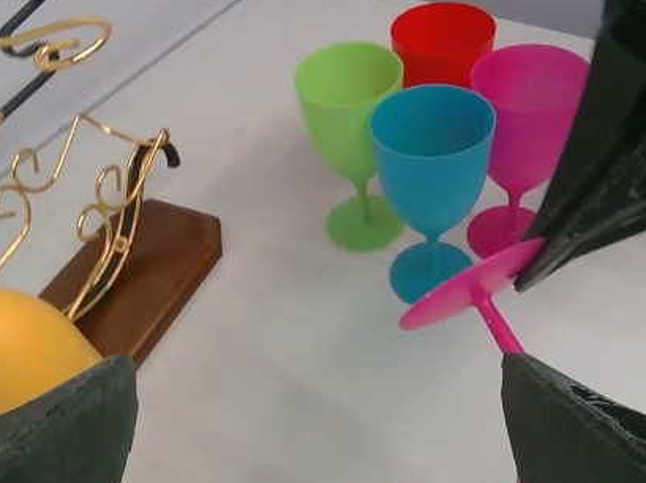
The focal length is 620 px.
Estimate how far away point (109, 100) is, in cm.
78.2
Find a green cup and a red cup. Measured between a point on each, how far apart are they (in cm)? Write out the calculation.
Green cup: pixel (341, 82), depth ≈ 50.0 cm
Red cup: pixel (439, 38), depth ≈ 51.8 cm
Difference in the image plane ≈ 9.4 cm
Depth difference = 51.8 − 50.0 = 1.8 cm
Distance = √(difference in the image plane² + depth difference²) = √(9.4² + 1.8²) = 9.6 cm
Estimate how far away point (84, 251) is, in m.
0.601
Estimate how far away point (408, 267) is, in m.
0.548
